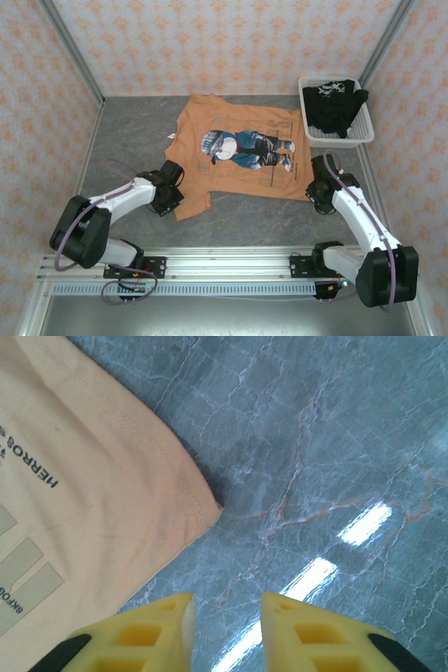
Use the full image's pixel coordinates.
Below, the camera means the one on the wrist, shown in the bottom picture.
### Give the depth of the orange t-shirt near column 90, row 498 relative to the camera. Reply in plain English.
It's 0.169 m away.

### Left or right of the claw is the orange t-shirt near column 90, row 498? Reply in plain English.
Left.

